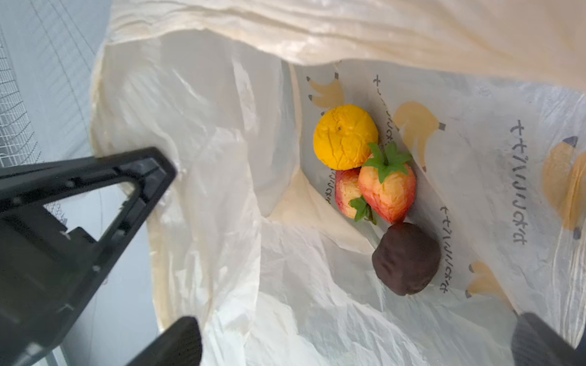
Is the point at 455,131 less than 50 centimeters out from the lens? Yes.
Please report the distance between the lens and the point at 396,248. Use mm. 299 millimeters.
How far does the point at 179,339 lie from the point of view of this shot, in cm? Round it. 10 centimeters.
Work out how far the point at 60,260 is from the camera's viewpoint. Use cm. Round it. 16 centimeters.
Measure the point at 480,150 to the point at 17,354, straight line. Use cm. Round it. 27 centimeters.
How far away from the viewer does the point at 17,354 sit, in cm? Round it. 16 centimeters.
